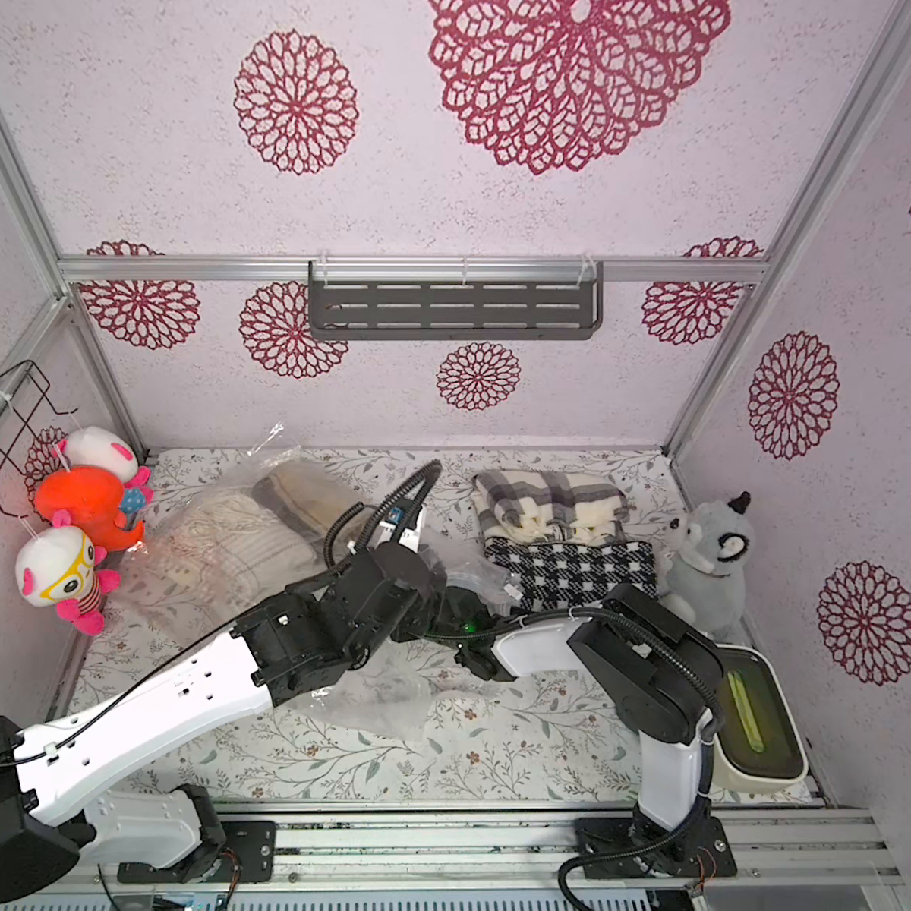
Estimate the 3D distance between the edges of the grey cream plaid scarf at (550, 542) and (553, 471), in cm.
15.7
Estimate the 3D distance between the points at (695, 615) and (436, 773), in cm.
49.7
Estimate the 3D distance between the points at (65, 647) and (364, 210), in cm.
89.6
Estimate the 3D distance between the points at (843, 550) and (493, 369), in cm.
64.3
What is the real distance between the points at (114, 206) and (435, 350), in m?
0.587
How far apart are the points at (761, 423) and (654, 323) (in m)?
0.261
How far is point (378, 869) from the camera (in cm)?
74.4
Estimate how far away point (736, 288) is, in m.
0.999
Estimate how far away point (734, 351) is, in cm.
105.4
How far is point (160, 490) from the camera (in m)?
1.167
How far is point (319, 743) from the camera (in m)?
0.846
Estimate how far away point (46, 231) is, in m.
0.893
